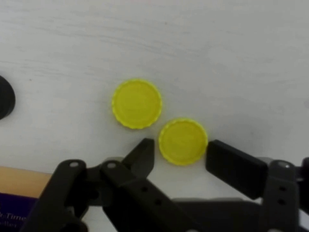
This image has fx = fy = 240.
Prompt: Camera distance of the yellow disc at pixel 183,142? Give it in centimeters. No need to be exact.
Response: 15 cm

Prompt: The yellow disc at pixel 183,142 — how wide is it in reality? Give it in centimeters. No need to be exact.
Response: 3 cm

